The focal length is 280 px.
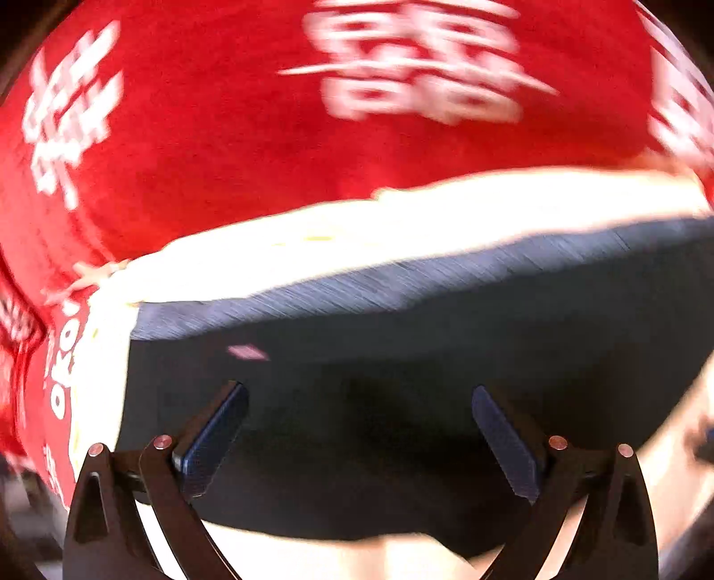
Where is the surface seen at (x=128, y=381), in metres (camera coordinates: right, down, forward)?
(-0.260, 0.089, 0.221)

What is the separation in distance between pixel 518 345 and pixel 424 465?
0.110 meters

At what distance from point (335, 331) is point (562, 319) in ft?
0.591

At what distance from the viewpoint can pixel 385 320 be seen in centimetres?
20.0

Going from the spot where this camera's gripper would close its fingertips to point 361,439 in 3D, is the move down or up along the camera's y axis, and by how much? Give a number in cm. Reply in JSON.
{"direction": "down", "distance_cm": 6.1}

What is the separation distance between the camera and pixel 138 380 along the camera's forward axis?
21.9 centimetres

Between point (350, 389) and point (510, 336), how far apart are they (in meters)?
0.125

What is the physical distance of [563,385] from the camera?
0.509 feet

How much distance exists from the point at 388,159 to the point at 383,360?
0.175 meters

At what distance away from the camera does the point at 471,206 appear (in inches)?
9.22

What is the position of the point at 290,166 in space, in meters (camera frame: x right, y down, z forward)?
(-0.061, -0.124, 0.221)

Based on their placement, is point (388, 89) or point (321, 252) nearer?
point (388, 89)

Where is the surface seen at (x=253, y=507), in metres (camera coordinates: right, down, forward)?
(-0.083, 0.164, 0.164)

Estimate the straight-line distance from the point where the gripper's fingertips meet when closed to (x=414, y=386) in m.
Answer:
0.070

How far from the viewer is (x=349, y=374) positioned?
19.3 centimetres

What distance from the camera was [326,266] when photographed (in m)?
0.250

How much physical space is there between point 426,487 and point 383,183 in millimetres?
261

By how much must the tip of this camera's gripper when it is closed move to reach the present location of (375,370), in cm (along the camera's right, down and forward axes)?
(1.3, 1.3, 6.0)

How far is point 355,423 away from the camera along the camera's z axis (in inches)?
7.12

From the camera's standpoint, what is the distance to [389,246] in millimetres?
245

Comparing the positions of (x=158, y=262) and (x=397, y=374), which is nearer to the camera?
(x=397, y=374)

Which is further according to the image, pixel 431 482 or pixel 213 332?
pixel 213 332

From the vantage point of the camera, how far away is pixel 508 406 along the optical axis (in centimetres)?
8.7

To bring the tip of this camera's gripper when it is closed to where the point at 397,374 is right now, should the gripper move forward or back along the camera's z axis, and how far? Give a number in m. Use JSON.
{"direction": "forward", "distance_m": 0.057}

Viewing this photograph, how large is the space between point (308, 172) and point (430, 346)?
184mm
